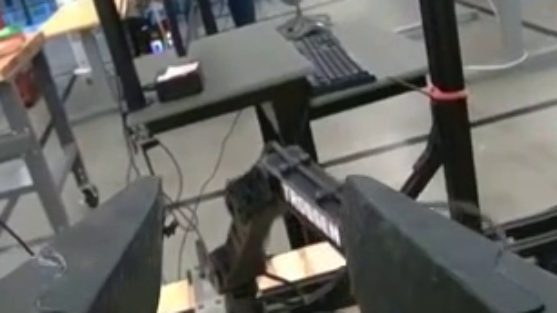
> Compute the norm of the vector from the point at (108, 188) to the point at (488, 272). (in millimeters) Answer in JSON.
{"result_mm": 3260}
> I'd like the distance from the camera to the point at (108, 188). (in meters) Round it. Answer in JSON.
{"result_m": 3.18}
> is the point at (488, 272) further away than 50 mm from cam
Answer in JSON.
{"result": true}
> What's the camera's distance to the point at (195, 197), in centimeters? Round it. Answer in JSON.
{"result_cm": 296}
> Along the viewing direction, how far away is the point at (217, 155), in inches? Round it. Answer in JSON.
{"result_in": 131}
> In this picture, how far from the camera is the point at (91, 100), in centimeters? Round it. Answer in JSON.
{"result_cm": 456}
